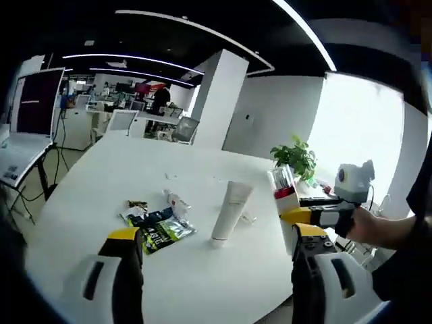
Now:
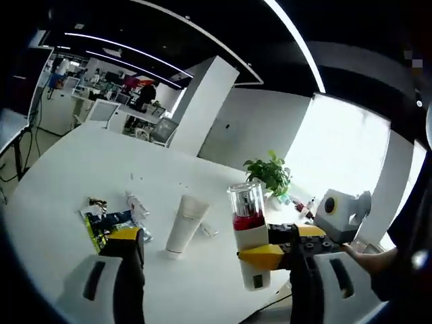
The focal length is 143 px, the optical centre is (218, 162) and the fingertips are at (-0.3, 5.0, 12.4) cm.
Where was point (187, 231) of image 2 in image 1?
[233, 216]
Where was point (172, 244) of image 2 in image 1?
[218, 232]
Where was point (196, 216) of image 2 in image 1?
[241, 200]
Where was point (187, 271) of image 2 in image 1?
[233, 257]
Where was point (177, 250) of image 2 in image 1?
[223, 237]
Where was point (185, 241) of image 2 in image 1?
[230, 228]
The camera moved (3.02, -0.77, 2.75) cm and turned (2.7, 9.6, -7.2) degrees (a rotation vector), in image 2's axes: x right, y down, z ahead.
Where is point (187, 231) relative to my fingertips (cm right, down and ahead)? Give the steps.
In image 1: (233, 216)
Lens distortion: too large to triangulate
Depth ≈ 25.3 cm
Right of the camera ≈ -6.0 cm
Down from the camera ≈ 13.6 cm
From the fingertips = (right, down, depth) − fingertips = (-6.0, 13.6, 25.3) − (-0.3, 5.0, 12.4) = (-5.7, 8.6, 12.9) cm
Between the fingers? no
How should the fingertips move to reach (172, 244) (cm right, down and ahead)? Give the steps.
In image 1: (218, 232)
Lens distortion: too large to triangulate
Depth ≈ 25.9 cm
Right of the camera ≈ -10.0 cm
Down from the camera ≈ 17.8 cm
From the fingertips = (right, down, depth) − fingertips = (-10.0, 17.8, 25.9) − (-0.3, 5.0, 12.4) = (-9.7, 12.8, 13.5) cm
Between the fingers? no
